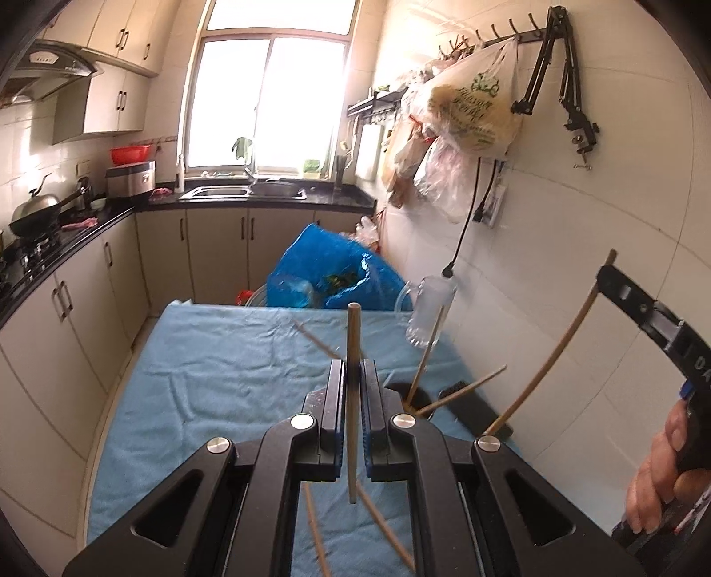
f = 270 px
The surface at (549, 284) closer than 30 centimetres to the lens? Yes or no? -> No
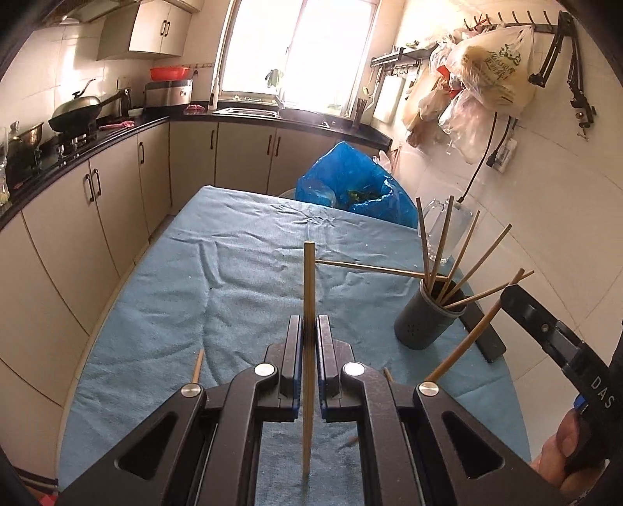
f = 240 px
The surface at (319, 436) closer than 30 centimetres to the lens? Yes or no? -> Yes
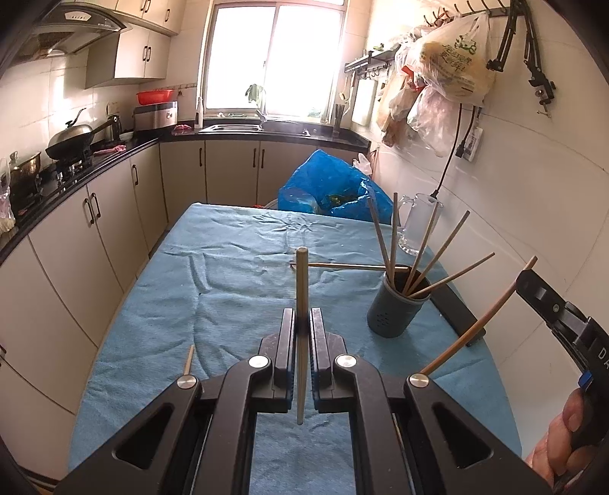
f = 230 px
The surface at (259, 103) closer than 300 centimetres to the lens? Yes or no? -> Yes
